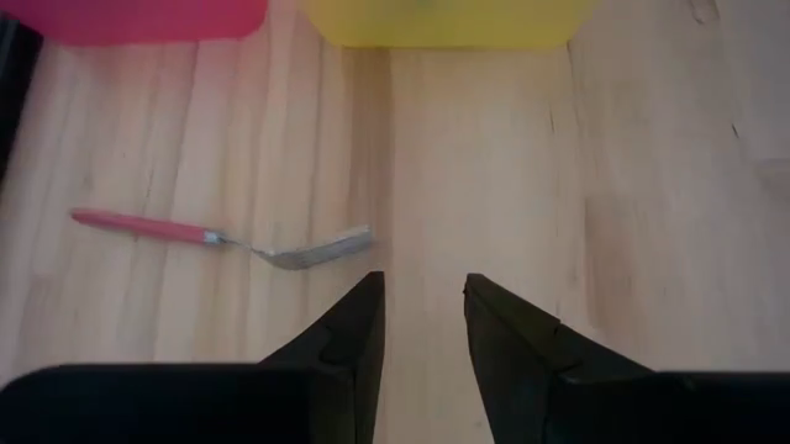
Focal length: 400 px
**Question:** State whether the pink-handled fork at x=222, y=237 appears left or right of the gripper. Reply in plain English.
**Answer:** With the gripper as reference, the pink-handled fork at x=222, y=237 sits to the left.

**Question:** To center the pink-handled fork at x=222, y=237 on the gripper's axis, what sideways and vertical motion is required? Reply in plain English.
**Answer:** The in-plane displacement from the gripper axis to the pink-handled fork at x=222, y=237 amounts to 11.6 centimetres left and 3.3 centimetres down.

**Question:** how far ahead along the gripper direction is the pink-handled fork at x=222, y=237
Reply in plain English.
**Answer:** The fingertips would draw even with the pink-handled fork at x=222, y=237 after a forward move of 12.7 centimetres.

